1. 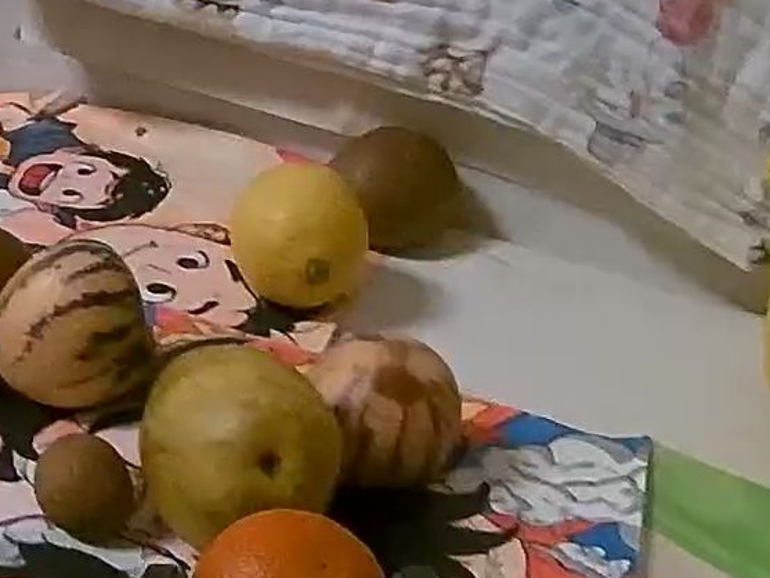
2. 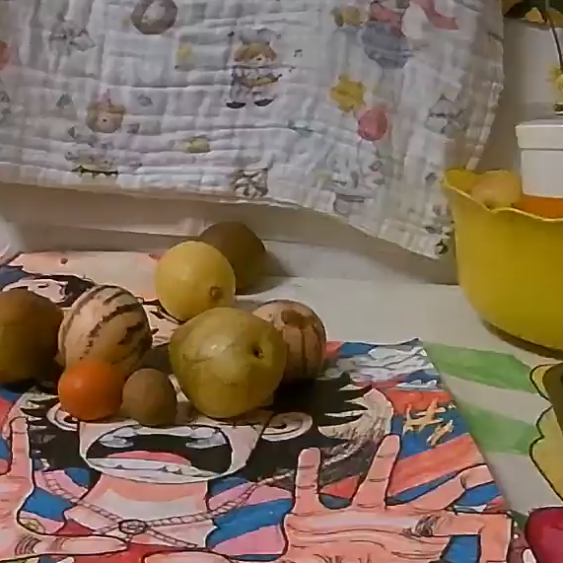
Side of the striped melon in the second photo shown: left.
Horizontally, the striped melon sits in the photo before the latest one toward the left.
